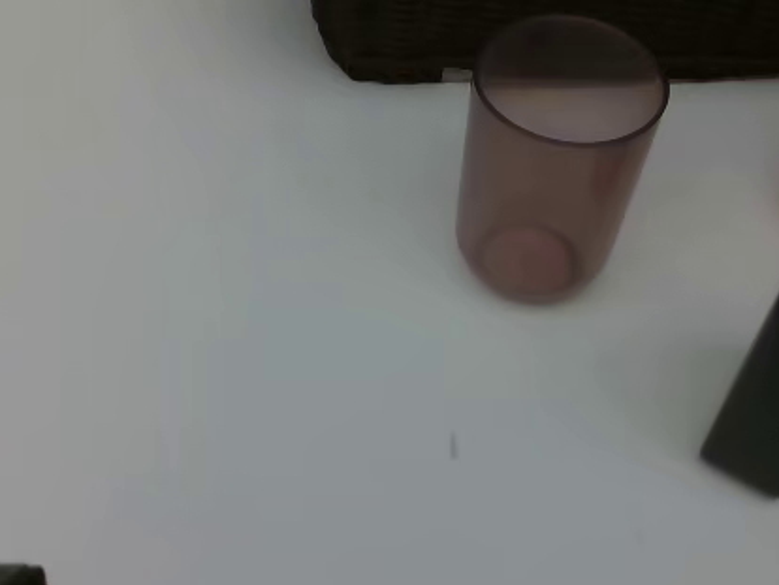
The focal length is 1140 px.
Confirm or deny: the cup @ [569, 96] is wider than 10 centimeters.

nope

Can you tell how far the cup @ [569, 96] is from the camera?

Its depth is about 40.9 centimeters.

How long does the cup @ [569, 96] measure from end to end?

I'd say 11.0 centimeters.

